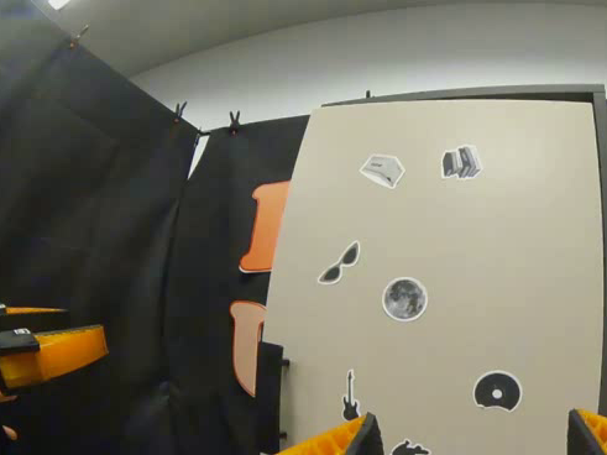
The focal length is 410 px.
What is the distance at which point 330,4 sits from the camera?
75.96 inches

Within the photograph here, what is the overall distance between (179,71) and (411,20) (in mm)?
1601

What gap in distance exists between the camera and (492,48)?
5.181 ft

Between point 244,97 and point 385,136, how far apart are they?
172.1 centimetres

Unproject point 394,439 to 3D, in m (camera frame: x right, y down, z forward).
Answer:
(0.088, 0.299, 0.422)

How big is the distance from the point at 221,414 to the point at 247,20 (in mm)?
2305

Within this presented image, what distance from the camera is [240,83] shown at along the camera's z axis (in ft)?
7.098

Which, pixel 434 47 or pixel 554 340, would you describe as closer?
pixel 554 340

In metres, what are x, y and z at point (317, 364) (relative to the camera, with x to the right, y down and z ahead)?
(0.007, 0.207, 0.513)

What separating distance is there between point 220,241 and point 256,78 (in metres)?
1.274

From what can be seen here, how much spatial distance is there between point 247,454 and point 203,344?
1.352ft

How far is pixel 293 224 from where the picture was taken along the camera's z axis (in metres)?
0.610

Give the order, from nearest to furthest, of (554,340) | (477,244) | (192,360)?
(554,340) < (477,244) < (192,360)

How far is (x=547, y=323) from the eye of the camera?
0.366 m

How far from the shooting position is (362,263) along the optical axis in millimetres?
526

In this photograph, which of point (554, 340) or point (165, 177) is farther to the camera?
point (165, 177)

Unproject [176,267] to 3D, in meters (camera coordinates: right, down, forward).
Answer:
(-0.443, 0.142, 1.291)

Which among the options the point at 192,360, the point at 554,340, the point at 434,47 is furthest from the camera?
the point at 434,47

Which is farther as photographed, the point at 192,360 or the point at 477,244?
the point at 192,360

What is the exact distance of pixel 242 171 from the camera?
1.421 m

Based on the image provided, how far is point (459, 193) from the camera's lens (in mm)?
487

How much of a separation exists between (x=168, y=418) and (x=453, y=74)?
195.4cm

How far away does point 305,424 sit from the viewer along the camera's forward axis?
0.494m
